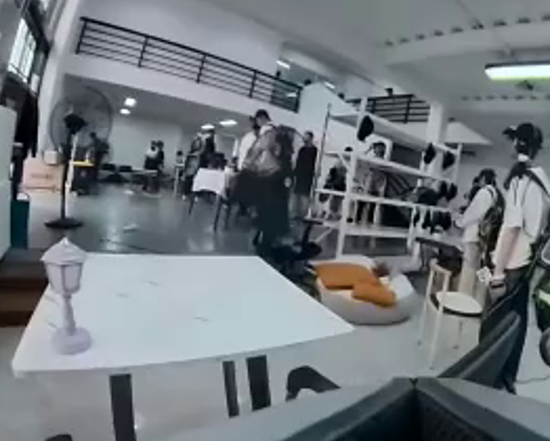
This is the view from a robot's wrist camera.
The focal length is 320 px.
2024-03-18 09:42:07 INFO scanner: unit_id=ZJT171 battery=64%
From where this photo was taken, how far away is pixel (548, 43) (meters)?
1.86
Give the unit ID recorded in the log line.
ZJT171
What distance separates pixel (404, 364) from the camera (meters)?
1.88
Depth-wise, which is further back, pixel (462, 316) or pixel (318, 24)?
pixel (318, 24)
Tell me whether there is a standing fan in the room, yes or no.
Yes, there is.
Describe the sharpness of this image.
The image is rather soft and blurry, especially in the background.
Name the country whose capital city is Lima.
Lima is the capital of Peru.
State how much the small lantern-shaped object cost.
The photo can't show what the lantern-shaped object cost.
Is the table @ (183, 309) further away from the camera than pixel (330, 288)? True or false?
false
